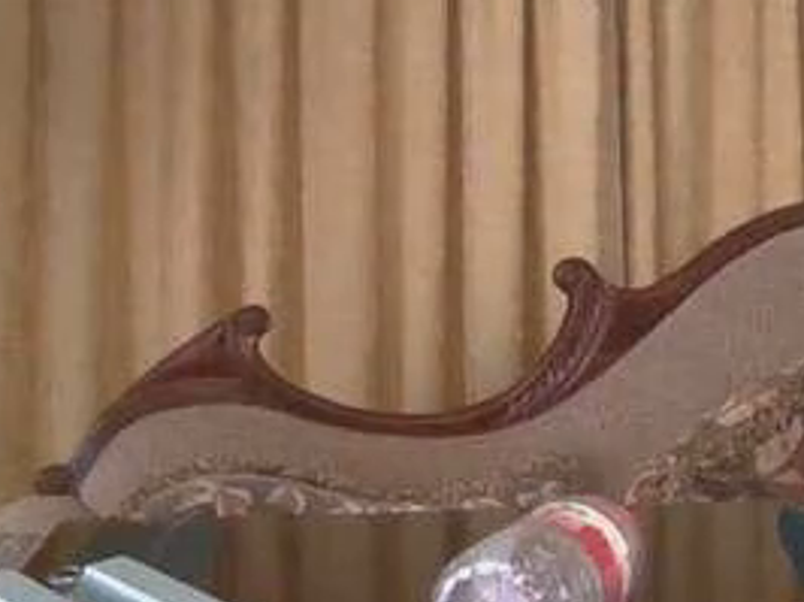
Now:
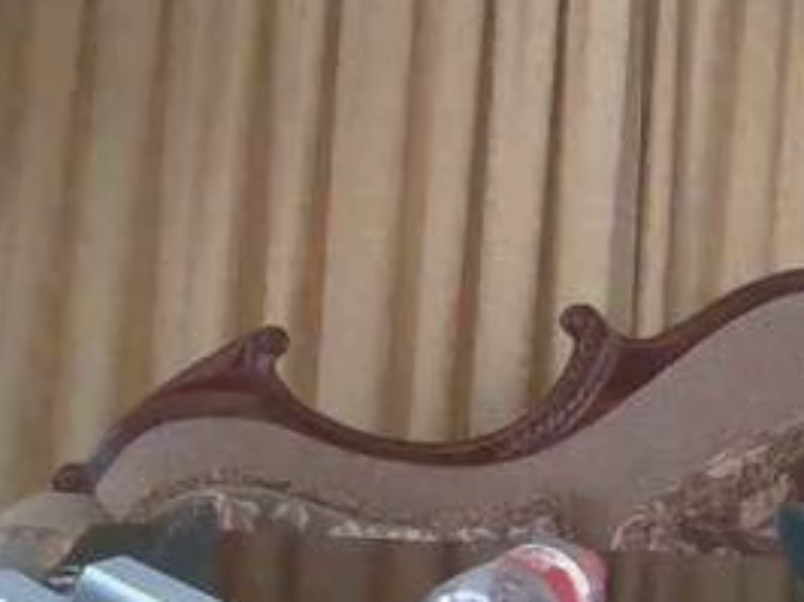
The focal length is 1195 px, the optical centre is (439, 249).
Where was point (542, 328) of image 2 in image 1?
[533, 287]
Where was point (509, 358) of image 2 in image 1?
[501, 320]
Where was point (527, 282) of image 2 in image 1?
[514, 241]
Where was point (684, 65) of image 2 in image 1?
[658, 6]
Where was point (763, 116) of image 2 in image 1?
[742, 53]
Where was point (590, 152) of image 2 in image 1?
[568, 103]
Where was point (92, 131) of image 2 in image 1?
[48, 119]
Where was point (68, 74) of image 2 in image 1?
[18, 61]
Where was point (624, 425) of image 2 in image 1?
[626, 379]
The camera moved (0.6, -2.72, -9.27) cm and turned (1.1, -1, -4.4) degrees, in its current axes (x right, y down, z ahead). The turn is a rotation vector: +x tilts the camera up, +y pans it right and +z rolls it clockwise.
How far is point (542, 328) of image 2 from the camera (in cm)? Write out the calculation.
Same point in image 1: (533, 287)
Lens distortion: small
Corrected for the turn = (533, 287) rotated by (-1.1, 1, 4.4) degrees = (550, 318)
Disparity in y = 318 - 328 = -10 px
Pixels from centre = 318 - 249 = 69 px
Depth = (focal length * move down - pixels from centre * move ahead) / disparity = (1195 * (-2.72) - 69 * (-9.27)) / (-10) = (-3250.4 - (-639.63)) / (-10) = -2610.77 / (-10) = 261.1 cm
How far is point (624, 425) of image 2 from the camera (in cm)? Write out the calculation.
Same point in image 1: (626, 379)
Lens distortion: small
Corrected for the turn = (626, 379) rotated by (-1.1, 1, 4.4) degrees = (636, 417)
Disparity in x = 636 - 624 = 12 px
Pixels from centre = 636 - 439 = 197 px
Depth = (focal length * move right - pixels from centre * move ahead) / disparity = (1195 * 0.6 - 197 * (-9.27)) / 12 = (717 - (-1826.19)) / 12 = 2543.19 / 12 = 211.9 cm
